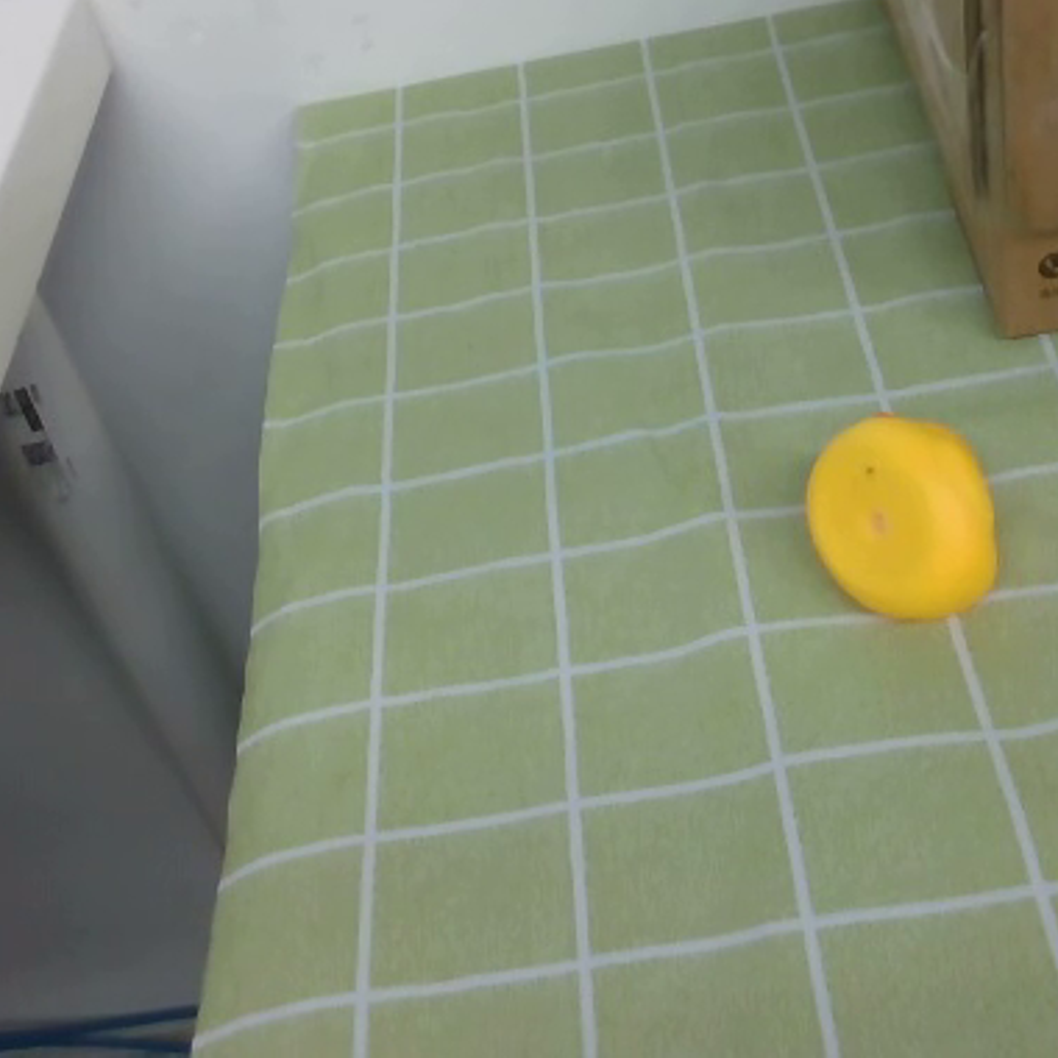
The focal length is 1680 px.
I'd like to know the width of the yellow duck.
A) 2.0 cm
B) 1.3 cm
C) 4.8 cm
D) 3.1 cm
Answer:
C) 4.8 cm
